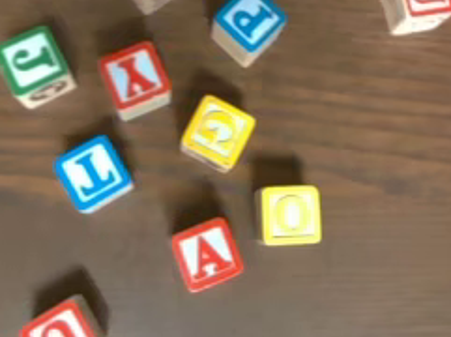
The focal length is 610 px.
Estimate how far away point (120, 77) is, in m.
0.320
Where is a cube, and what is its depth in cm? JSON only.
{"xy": [206, 255], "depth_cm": 30.9}
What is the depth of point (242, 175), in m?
0.349
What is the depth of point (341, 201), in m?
0.353
